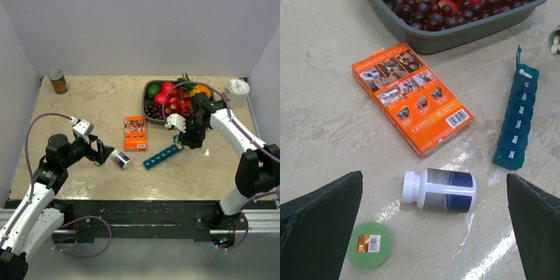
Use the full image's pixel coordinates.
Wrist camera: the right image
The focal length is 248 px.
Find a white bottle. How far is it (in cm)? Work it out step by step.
Pixel: (440, 190)
Opposite edges: (402, 186), (476, 194)
Size in pixels = sqrt((476 - 402)^2 + (194 - 186)^2) = 74 px
Physical size ≈ 8.7 cm
Distance from the camera = focal length * physical size / size in pixels = 248 * 8.7 / 74 = 29.2 cm
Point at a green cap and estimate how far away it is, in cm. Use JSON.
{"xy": [369, 244], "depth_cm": 27.5}
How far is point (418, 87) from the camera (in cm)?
37.1
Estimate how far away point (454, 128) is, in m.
0.354
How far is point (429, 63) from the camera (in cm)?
42.9
